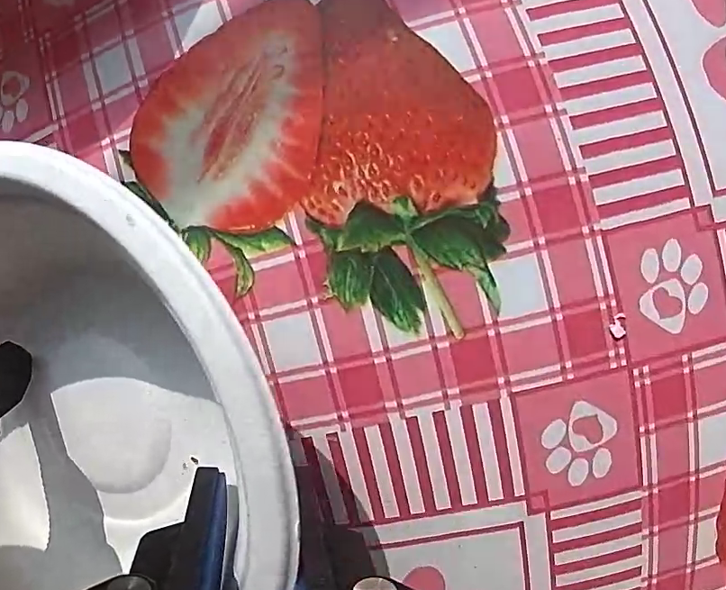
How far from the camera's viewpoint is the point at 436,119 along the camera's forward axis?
0.366 ft

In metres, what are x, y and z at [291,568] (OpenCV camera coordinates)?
(-0.011, 0.046, 0.085)

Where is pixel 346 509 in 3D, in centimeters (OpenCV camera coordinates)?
(-0.3, 4.9, 12.2)

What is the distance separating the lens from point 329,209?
0.384ft

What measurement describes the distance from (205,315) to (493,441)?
0.224ft

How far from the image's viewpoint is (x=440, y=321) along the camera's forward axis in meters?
0.115

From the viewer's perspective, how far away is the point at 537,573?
11.6 cm

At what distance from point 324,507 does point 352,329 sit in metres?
0.043

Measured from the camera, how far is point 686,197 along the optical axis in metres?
0.104

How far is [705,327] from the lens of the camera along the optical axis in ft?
0.347

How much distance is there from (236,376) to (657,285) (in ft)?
0.287

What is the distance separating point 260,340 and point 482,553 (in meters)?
0.071

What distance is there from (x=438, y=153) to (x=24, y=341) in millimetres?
109

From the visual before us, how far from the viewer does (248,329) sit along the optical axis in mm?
121

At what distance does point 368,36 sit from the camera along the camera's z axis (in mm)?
112

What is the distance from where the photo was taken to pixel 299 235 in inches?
4.66

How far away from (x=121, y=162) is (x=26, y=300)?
42mm

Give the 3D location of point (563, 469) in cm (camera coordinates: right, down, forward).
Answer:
(4.6, 3.7, 11.3)
